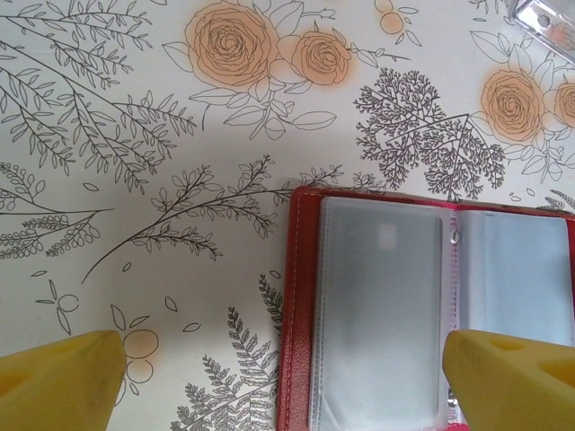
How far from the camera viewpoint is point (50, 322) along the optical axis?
127 millimetres

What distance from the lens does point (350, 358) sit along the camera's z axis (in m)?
0.145

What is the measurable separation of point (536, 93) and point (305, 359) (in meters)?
0.184

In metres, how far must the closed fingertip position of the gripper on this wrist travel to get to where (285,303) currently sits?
0.052

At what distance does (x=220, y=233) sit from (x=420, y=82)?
122 mm

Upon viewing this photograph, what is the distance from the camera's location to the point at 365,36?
0.550ft

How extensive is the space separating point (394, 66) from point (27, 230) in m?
0.173

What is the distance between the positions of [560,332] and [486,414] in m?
0.126

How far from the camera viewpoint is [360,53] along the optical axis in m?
0.166

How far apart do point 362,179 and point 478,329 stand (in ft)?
0.281

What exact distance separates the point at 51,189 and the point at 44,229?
0.015m

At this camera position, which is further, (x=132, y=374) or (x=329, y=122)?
(x=329, y=122)

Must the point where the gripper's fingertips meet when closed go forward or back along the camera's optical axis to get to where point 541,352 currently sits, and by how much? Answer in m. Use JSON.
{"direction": "back", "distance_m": 0.020}

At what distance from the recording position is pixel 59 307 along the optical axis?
0.128 m

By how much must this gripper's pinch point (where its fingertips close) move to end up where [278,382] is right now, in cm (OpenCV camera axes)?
(-0.7, 3.4, 5.0)

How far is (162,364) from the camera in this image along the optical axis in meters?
0.134

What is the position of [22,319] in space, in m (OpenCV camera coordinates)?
(-0.097, 0.037, 0.125)

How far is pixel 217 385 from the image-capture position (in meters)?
0.138

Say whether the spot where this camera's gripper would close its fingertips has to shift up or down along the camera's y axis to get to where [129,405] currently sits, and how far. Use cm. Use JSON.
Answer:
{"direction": "down", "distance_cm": 3.7}

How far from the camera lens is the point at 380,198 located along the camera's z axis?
0.158 metres

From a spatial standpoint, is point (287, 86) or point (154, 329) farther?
point (287, 86)

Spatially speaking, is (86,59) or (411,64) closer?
(86,59)

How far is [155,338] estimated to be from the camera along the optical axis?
0.134 meters

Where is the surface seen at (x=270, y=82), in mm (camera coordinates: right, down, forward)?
(-9, -59, 155)

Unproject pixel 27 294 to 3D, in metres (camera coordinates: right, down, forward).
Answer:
(-0.096, 0.028, 0.126)
